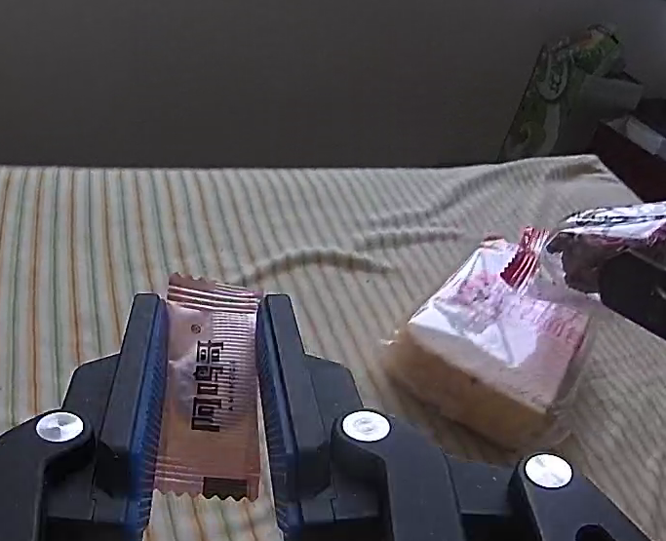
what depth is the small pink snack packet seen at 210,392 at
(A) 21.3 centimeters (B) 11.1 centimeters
B
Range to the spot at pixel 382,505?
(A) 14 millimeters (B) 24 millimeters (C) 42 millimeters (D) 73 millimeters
D
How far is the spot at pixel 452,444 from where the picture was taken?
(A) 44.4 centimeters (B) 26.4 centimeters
B
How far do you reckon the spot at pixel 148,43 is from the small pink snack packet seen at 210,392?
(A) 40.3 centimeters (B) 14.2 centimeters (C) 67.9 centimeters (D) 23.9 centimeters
C
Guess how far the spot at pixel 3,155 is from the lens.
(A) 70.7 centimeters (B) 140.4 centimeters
A
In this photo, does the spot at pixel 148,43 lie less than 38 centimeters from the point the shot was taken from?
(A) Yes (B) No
B
